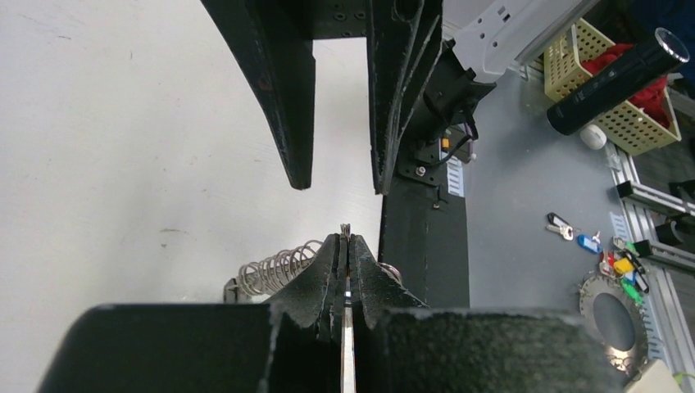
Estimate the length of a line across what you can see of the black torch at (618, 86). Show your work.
Actual size ≈ 6.5 cm
Endpoints: (606, 66), (626, 98)
Apparent size = √((626 - 606)² + (98 - 66)²) = 38 px
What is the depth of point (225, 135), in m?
0.429
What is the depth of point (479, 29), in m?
0.404
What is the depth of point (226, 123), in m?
0.436
